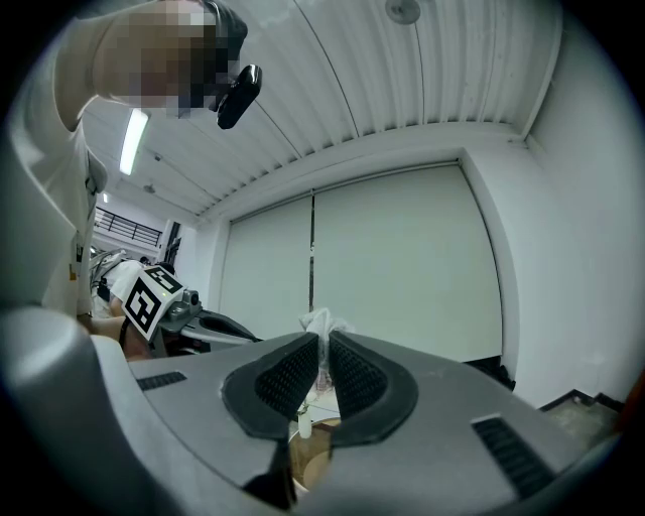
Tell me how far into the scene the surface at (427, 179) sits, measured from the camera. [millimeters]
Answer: 1310 mm
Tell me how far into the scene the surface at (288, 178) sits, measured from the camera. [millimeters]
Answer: 1759 mm
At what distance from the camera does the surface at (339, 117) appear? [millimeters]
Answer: 1220 mm
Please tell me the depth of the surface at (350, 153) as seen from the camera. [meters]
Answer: 1.461 m
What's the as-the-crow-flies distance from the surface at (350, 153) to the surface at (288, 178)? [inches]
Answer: 31.5 in
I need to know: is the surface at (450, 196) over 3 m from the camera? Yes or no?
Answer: no
